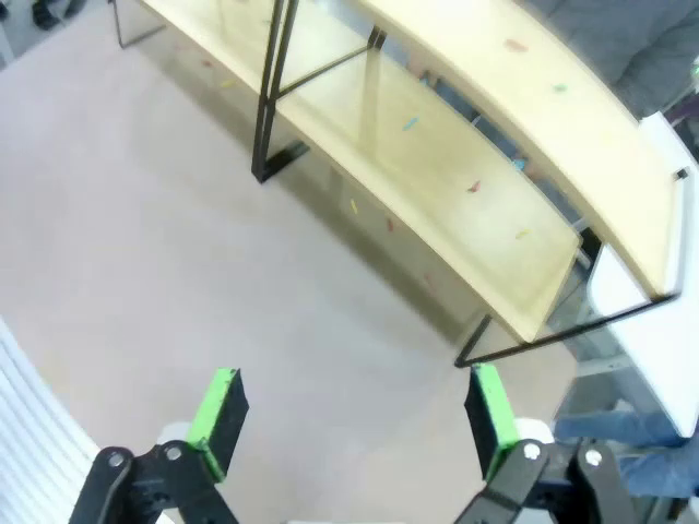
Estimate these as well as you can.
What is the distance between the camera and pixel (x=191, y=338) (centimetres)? About 46.8 centimetres.
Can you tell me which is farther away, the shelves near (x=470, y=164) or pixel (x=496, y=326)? Pixel (x=496, y=326).
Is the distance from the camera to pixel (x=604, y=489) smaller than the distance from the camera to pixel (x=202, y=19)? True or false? True.
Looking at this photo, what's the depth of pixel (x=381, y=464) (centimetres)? About 47.9 centimetres.
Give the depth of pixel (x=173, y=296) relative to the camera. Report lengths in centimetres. About 47.7 centimetres.
